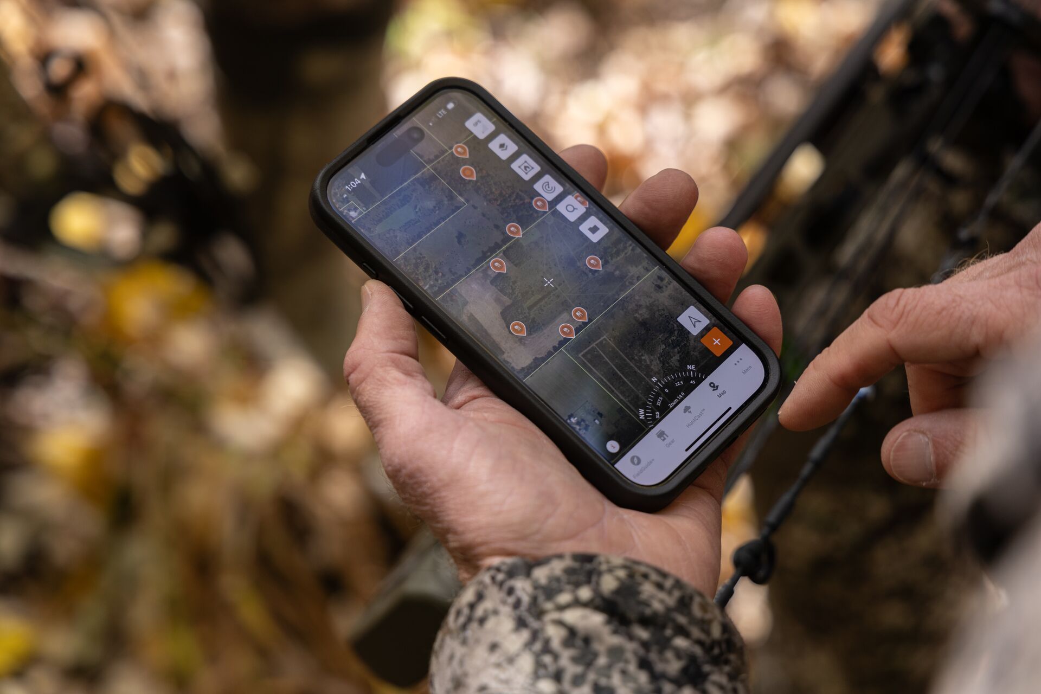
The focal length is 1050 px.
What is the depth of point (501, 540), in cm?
26.3
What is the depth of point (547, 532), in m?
0.267
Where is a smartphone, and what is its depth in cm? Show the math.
Pixel: (547, 290)
Edge pixels: (364, 136), (723, 449)
Apparent size = sqrt((723 - 364)^2 + (449 - 136)^2) = 476 px
Real size: about 14.3 cm
Distance = focal length * real size / apparent size = 1050 * 14.3 / 476 = 31.5 cm
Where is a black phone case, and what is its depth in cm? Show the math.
Pixel: (501, 372)
Edge pixels: (342, 152), (713, 456)
Apparent size = sqrt((713 - 342)^2 + (456 - 152)^2) = 480 px
Real size: about 13.9 cm
Distance = focal length * real size / apparent size = 1050 * 13.9 / 480 = 30.4 cm
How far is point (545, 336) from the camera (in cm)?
31.2
